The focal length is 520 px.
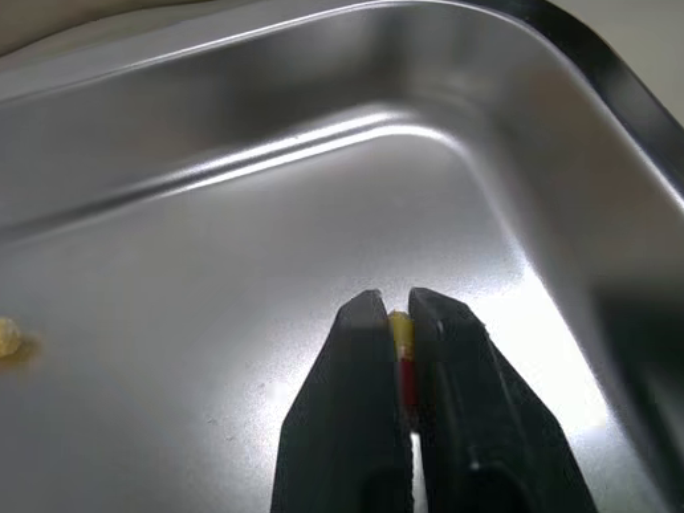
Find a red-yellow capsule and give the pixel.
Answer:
(400, 341)

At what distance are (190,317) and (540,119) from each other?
87 mm

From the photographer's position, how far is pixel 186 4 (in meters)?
0.168

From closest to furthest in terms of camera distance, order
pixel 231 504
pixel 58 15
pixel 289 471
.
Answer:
pixel 289 471 < pixel 231 504 < pixel 58 15

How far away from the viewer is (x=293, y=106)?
0.130m

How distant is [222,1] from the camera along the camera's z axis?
167 millimetres

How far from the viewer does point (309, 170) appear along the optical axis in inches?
5.13

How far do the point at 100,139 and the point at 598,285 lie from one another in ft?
0.382

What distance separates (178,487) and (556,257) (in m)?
0.086

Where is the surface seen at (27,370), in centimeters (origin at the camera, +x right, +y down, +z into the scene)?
(-6.8, 2.5, 11.4)

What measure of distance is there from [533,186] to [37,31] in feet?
0.516

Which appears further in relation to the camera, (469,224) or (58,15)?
(58,15)

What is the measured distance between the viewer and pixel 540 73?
0.366 ft

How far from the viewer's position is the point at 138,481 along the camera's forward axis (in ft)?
0.326

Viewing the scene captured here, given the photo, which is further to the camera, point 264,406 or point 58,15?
point 58,15

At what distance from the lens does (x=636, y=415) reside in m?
0.090

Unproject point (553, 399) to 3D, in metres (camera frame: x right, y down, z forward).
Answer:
(0.039, 0.027, 0.096)

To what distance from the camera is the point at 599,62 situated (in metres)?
0.105
